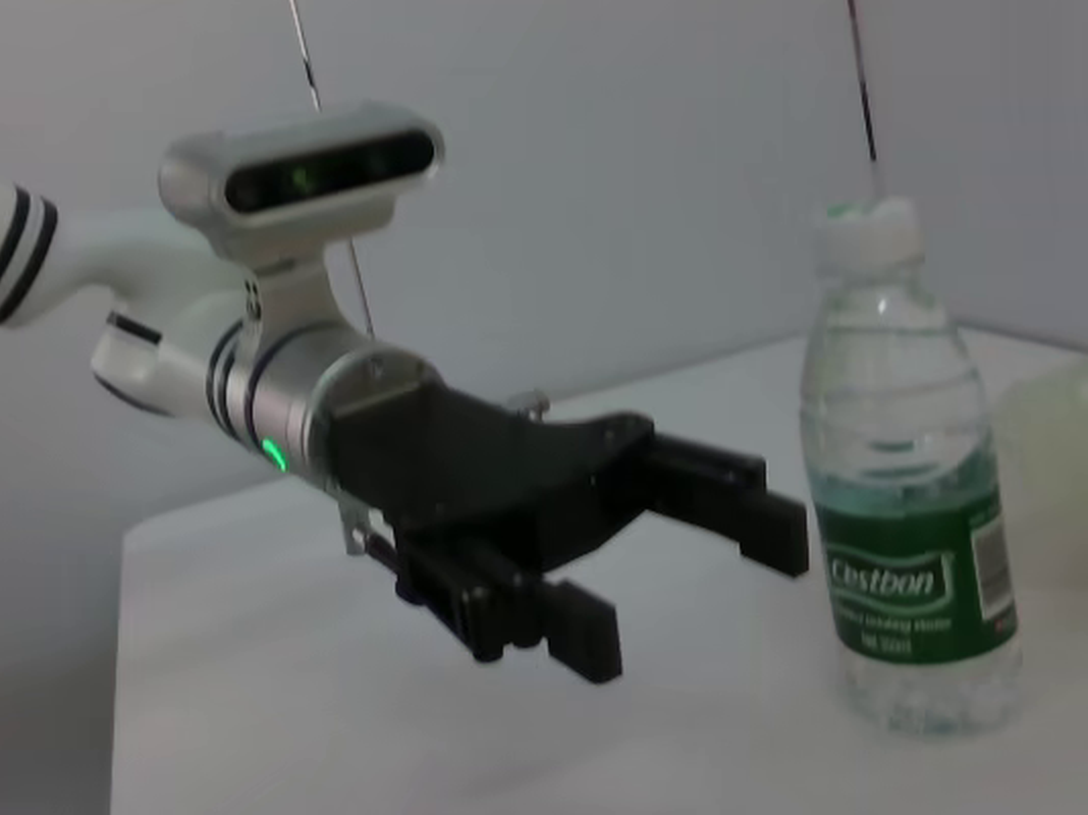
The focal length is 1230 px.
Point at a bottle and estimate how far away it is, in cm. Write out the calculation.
Location: (909, 510)
Endpoints: (857, 205), (947, 731)
Size in pixels = √((947 - 857)² + (731 - 205)²) = 534 px
True size ≈ 17.5 cm
Depth = focal length × true size / size in pixels = 1230 × 17.5 / 534 = 40.3 cm
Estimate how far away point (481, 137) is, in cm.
85.6
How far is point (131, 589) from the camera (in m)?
0.714
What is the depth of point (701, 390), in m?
0.864
